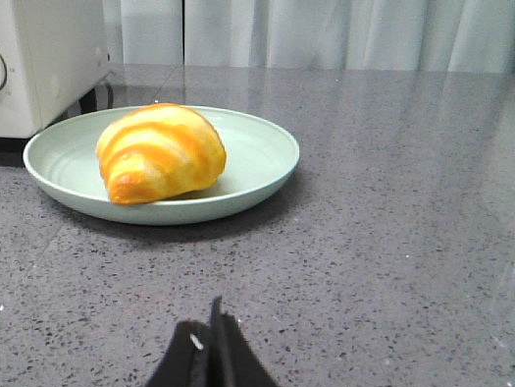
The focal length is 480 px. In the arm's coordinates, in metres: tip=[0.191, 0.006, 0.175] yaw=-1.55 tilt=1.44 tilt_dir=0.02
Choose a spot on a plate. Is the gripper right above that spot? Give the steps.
Plate: pixel (264, 158)
Going straight down, the gripper lands: below the picture
Offset right in the picture ≈ 0.047 m
Offset up in the picture ≈ 0.269 m
Picture right, in the arm's axes = (cos(yaw), sin(yaw)) = (cos(-1.55), sin(-1.55)) = (0.021, -1.000)
Picture up, in the arm's axes = (-sin(yaw), cos(yaw)) = (1.000, 0.021)
Move = offset right × picture right + offset up × picture up = 0.047 × (0.021, -1.000) + 0.269 × (1.000, 0.021) = (0.270, -0.041) m
New position = tip + move = (0.191, 0.006) + (0.270, -0.041) = (0.461, -0.035) m
Distance to move = √(0.270² + (-0.041)²) = 0.273 m
Lined up (within 0.02 m)? 0.273 ≥ 0.02, so no
